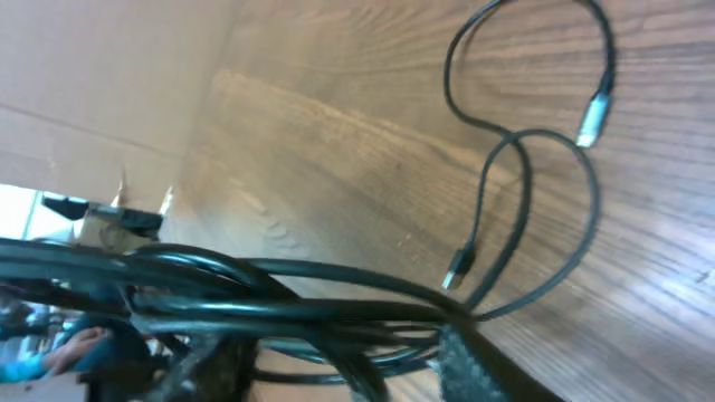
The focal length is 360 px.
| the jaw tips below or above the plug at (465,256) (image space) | below |
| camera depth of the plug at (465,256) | 262 mm |
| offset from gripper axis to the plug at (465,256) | right: 79 mm, then down: 75 mm |
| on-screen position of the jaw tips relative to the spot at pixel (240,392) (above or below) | above |
